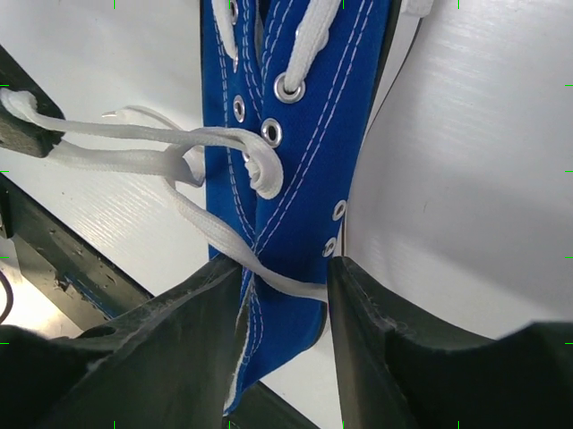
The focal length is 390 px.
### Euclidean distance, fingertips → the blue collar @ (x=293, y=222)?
The fingertips are 2 centimetres from the blue collar @ (x=293, y=222).

